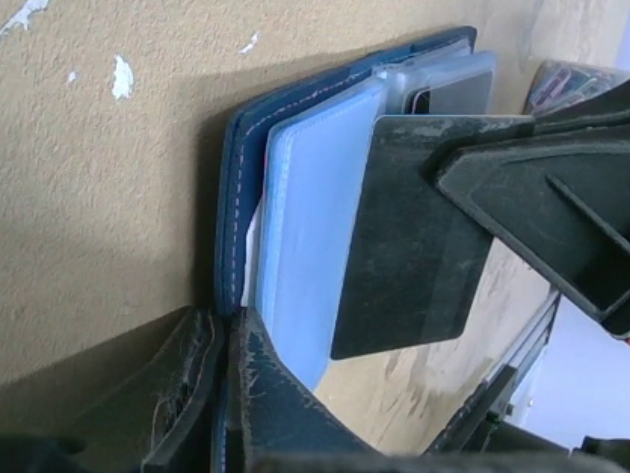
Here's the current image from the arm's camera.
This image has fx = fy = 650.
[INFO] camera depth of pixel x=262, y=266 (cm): 14
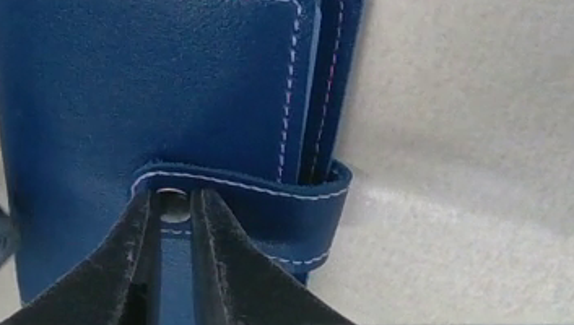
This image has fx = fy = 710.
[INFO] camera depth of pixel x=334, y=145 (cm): 15
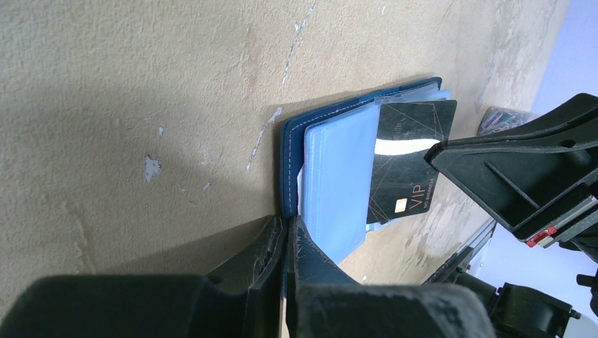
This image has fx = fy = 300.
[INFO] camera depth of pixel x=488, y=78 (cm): 33
